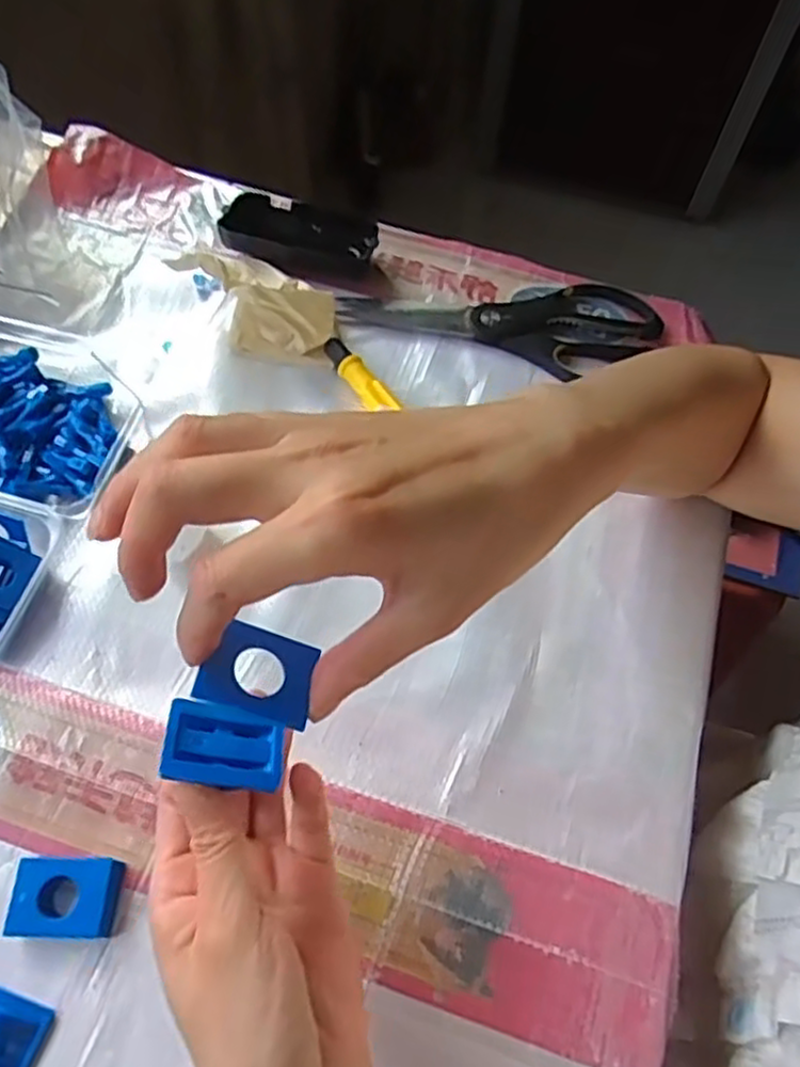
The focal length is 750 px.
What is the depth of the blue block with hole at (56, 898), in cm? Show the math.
Edge pixels: (9, 900), (120, 899)
Actual size: about 5.0 cm
Size in the image = sqrt((120 - 9)^2 + (900 - 899)^2) = 111 px
Depth = focal length * actual size / size in the image = 750 * 5.0 / 111 = 33.8 cm
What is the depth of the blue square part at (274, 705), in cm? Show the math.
Edge pixels: (199, 668), (309, 702)
Actual size: about 4.0 cm
Size in the image = sqrt((309 - 199)^2 + (702 - 668)^2) = 115 px
Depth = focal length * actual size / size in the image = 750 * 4.0 / 115 = 26.1 cm
